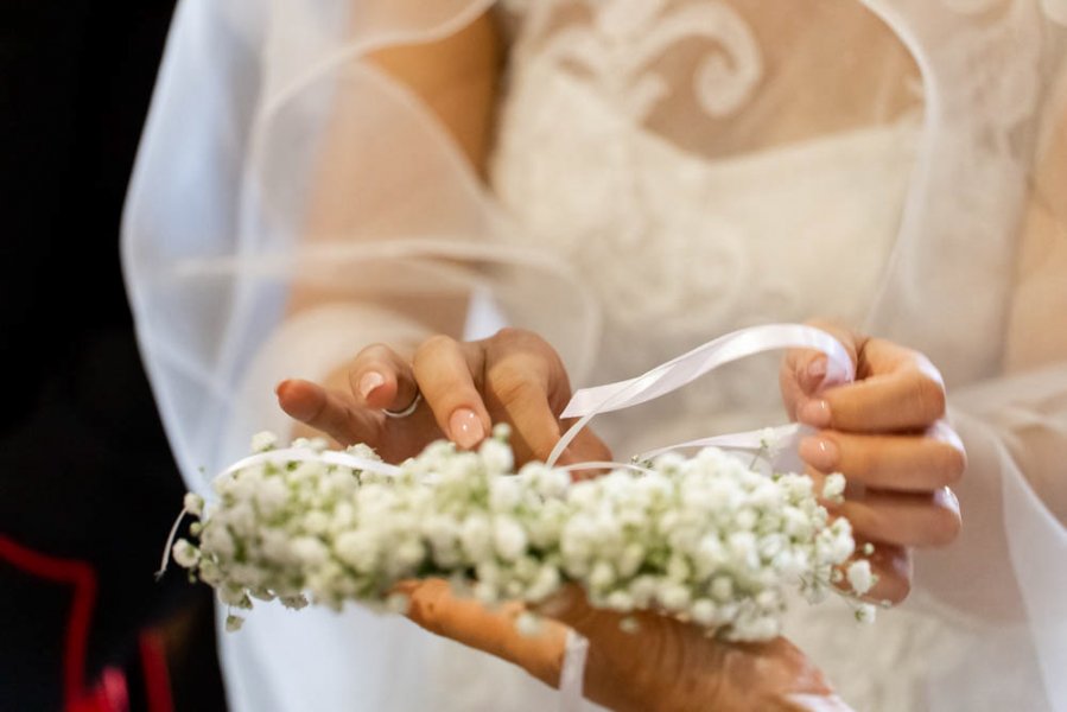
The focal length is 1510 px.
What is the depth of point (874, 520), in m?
0.56
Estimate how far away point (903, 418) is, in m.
0.56
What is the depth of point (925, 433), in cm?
57.0
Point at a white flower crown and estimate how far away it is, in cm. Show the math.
Pixel: (525, 535)
Edges: (188, 512), (871, 550)
Apparent size = sqrt((871 - 188)**2 + (550 - 512)**2) = 684 px
Physical size ~ 20.0 cm
Distance = focal length * physical size / apparent size = 1510 * 20.0 / 684 = 44.2 cm
